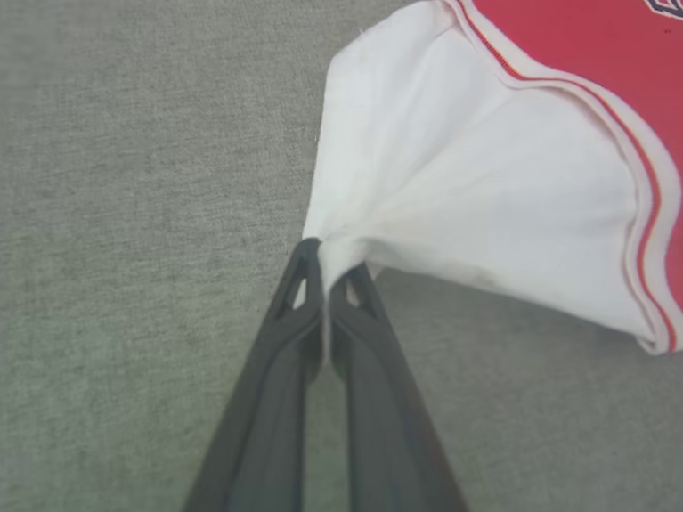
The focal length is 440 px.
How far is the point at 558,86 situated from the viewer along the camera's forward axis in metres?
0.151

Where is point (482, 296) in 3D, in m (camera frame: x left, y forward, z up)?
(-0.046, 0.143, -0.013)

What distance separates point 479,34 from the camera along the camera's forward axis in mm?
169

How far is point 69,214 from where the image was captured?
0.140m

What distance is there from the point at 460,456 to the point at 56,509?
111mm

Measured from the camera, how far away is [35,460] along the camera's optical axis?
0.389 ft

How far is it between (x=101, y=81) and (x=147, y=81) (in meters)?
0.018

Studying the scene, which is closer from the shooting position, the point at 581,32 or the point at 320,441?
the point at 320,441

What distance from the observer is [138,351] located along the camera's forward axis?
12.9 centimetres

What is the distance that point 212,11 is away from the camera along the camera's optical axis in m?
0.178

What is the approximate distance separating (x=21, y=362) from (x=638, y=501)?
0.611ft

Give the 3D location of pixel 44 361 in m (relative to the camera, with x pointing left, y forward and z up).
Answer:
(0.086, 0.126, -0.031)

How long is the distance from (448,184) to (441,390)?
0.062m

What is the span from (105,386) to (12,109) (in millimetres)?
109

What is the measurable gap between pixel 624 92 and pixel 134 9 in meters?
0.206

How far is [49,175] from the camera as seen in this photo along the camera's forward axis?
0.471 feet

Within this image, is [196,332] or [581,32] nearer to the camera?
[196,332]

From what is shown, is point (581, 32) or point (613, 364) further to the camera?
point (581, 32)

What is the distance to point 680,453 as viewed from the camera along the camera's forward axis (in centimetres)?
13.7

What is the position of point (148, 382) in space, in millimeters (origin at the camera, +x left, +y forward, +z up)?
(55, 127, -36)

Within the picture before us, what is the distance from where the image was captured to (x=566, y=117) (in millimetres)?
141
